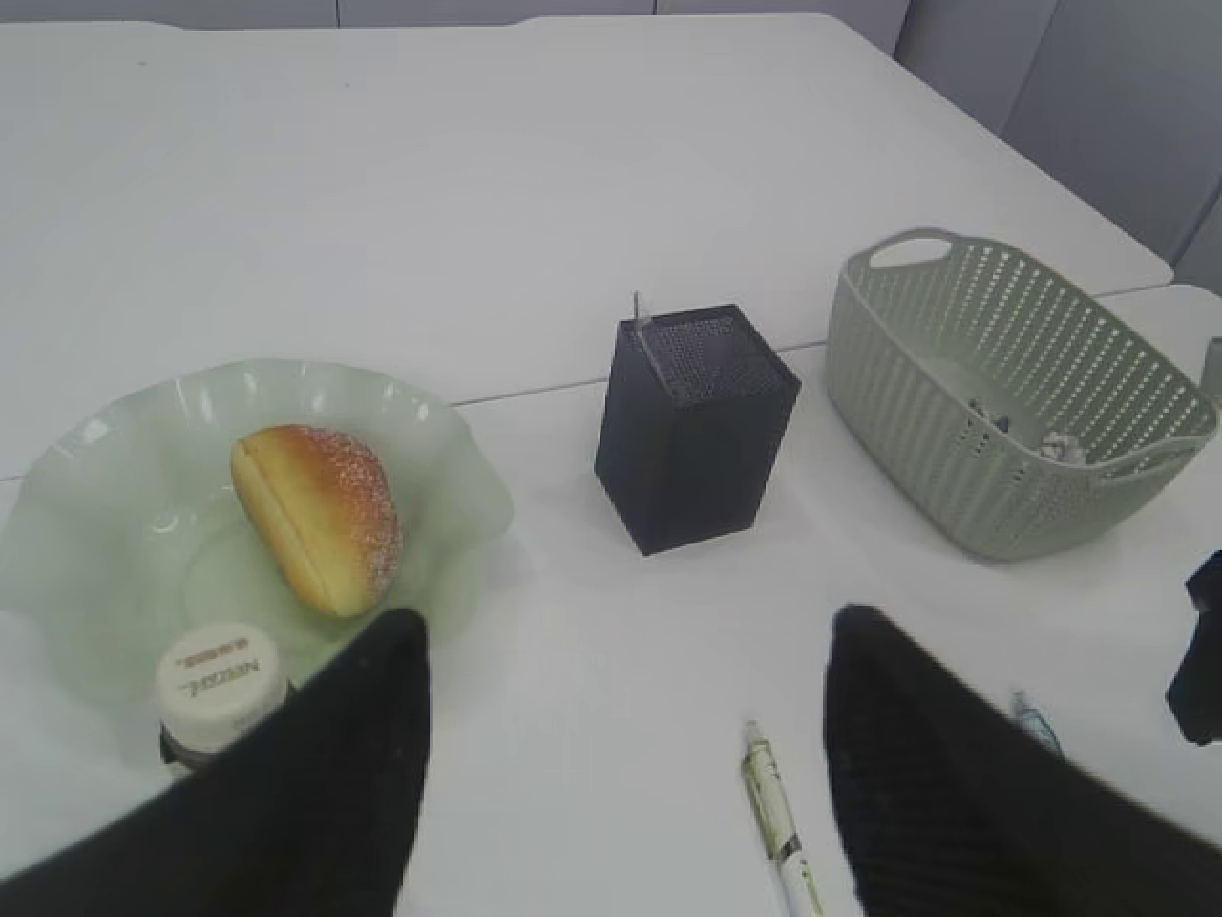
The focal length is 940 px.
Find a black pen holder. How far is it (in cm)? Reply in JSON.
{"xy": [701, 396], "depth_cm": 44.7}
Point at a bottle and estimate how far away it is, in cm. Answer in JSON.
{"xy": [222, 679], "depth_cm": 24.9}
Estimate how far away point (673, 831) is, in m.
0.40
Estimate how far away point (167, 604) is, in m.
0.45
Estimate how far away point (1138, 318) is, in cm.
76.6
